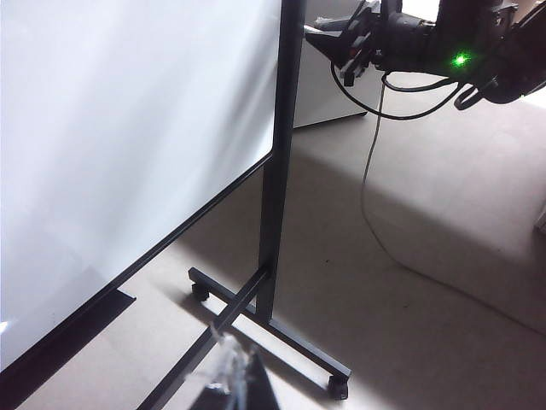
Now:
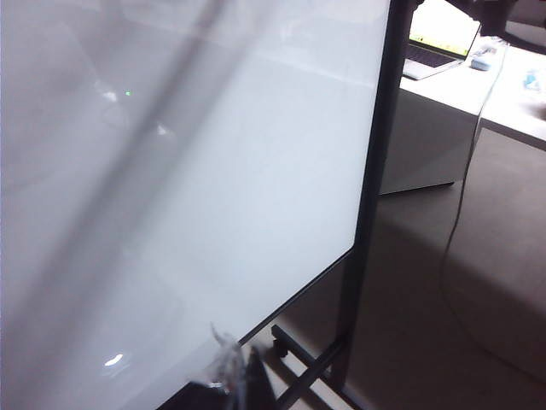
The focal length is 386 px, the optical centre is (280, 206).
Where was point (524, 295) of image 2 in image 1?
[436, 212]
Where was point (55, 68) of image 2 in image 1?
out of view
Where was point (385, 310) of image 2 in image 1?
[308, 240]
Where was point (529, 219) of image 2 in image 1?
[437, 142]
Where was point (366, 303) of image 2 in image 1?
[289, 236]
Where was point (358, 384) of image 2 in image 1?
[286, 316]
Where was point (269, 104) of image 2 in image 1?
out of view
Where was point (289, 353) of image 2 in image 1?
[211, 295]
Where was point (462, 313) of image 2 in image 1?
[382, 235]
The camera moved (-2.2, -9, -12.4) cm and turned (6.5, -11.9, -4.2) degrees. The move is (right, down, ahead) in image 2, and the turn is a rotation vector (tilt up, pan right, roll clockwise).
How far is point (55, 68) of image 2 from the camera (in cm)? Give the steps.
Match in image 1: out of view, so can't triangulate
Depth by eye ≈ 24.8 cm
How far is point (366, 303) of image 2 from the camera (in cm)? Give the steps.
Match in image 1: (289, 236)
Lens distortion: small
Corrected for the turn = (289, 236) rotated by (-6.5, 11.9, 4.2) degrees = (368, 286)
Parallax in y = 286 - 303 = -17 px
Pixels from centre = 286 - 206 = 80 px
Depth = (focal length * move down - pixels from centre * move ahead) / parallax = (386 * (-9) - 80 * (-12.4)) / (-17) = (-3474 - (-992)) / (-17) = -2482 / (-17) = 146.0 cm
